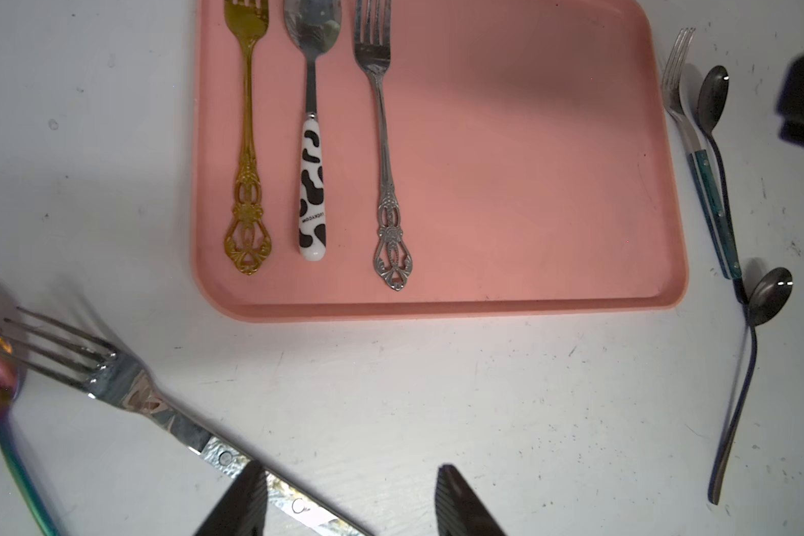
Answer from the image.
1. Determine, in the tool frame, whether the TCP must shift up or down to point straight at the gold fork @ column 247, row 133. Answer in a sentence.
To aim directly at the gold fork @ column 247, row 133, the end effector must shift, in its own frame, up.
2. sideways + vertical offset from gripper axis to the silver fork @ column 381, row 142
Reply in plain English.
1.8 cm to the right and 6.3 cm up to line up with the silver fork @ column 381, row 142.
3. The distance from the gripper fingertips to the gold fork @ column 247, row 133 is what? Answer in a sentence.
The gold fork @ column 247, row 133 is 18.5 cm away.
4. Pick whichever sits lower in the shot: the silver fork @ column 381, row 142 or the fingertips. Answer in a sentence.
The fingertips are lower in the shot.
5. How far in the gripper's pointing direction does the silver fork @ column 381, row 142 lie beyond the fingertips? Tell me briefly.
Approx. 18.3 cm.
